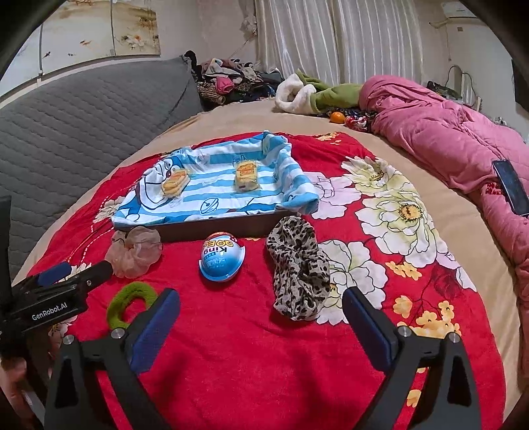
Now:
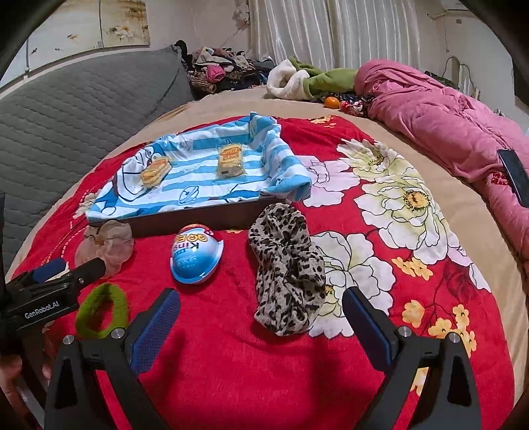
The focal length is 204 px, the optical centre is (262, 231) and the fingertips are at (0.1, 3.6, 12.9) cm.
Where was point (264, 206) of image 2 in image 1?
[279, 218]
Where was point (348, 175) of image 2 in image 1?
[351, 191]
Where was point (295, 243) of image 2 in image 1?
[305, 249]
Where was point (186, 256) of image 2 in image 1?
[216, 258]
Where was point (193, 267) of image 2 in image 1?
[222, 267]
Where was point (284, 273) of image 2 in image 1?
[297, 272]
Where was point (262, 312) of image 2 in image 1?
[280, 302]
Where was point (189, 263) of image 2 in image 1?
[219, 264]
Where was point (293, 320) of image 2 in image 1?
[305, 307]
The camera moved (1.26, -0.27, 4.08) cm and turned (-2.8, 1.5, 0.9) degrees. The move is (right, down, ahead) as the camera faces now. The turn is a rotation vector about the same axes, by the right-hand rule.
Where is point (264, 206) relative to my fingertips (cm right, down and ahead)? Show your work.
Same point in image 1: (279, 218)
Lens distortion: small
Corrected for the turn = (279, 218) rotated by (2.8, -1.5, -0.9) degrees = (273, 208)
Disparity in x = 273 − 264 = 9 px, too small to triangulate
Depth by eye ≈ 22.1 cm
Right of the camera = (x − centre x) × depth ÷ focal length = (264 − 262) × 22.1 ÷ 204 = 0.2 cm
Down from the camera = (y − centre y) × depth ÷ focal length = (206 − 231) × 22.1 ÷ 204 = -2.7 cm
Offset = (right, down, depth) − fingertips = (0.2, -2.7, 22.1) − (0.1, 3.6, 12.9) = (0.1, -6.3, 9.2) cm
Between the fingers? no
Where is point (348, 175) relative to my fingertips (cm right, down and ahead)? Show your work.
Same point in image 1: (351, 191)
Lens distortion: small
Corrected for the turn = (351, 191) rotated by (2.8, -1.5, -0.9) degrees = (345, 180)
Disparity in y = 180 − 175 = 5 px, too small to triangulate
Depth by eye ≈ 28.8 cm
Right of the camera ≈ 13.3 cm
Down from the camera ≈ -8.6 cm
Offset = (right, down, depth) − fingertips = (13.3, -8.6, 28.8) − (0.1, 3.6, 12.9) = (13.2, -12.2, 15.9) cm
Between the fingers? no
